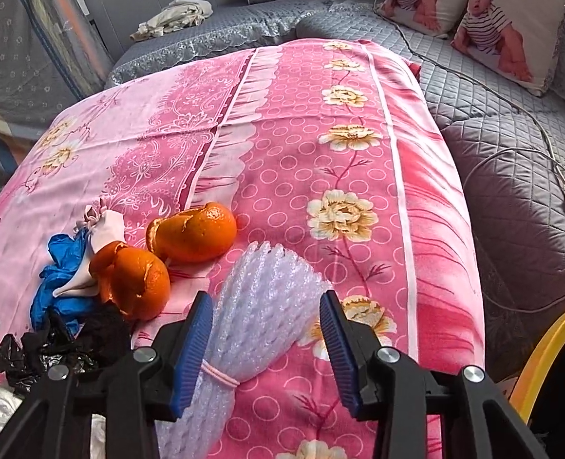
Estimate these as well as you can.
- distance camera to the spot at (x=248, y=34) (mm): 1147
- farther from camera (the spot at (x=482, y=132) vs the spot at (x=36, y=219)): spot at (x=482, y=132)
- the spot at (x=159, y=373) depth from viewpoint (mm): 73
- range to the spot at (x=199, y=98) (mm): 382
- the spot at (x=483, y=151) distance from viewpoint (mm): 428
- depth reading for the spot at (x=119, y=80) (mm): 1158
